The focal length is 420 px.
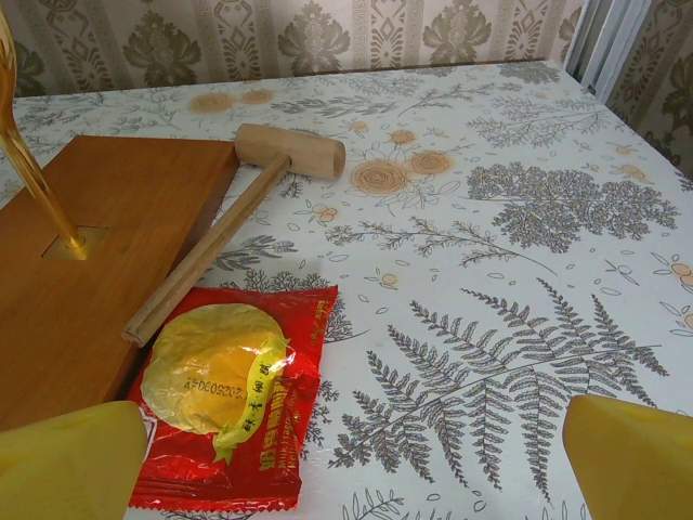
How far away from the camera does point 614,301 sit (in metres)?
0.220

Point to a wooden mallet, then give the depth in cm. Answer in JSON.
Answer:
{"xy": [232, 232], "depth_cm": 23.0}

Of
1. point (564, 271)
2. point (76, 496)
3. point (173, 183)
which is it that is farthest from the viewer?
point (173, 183)

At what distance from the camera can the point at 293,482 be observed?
14.9 cm

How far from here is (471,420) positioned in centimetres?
17.8

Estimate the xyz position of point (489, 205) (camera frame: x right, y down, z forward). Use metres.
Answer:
(0.091, -0.035, 0.274)

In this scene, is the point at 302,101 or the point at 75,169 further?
the point at 302,101

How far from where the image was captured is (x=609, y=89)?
16.84 inches

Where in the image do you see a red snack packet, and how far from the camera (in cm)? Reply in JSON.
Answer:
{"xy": [232, 402], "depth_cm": 17.1}

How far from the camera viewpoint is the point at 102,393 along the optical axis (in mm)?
168

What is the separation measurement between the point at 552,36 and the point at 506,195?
0.855 ft

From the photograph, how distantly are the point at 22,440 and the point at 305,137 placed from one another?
242mm

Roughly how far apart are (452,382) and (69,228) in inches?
8.16

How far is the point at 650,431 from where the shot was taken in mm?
72

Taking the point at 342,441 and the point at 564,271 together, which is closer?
the point at 342,441

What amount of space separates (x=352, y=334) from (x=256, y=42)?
12.58 inches

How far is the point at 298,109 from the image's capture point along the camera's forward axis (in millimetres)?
362

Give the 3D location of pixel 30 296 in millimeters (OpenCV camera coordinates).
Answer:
(-155, 18, 203)

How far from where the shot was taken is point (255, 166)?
11.85 inches
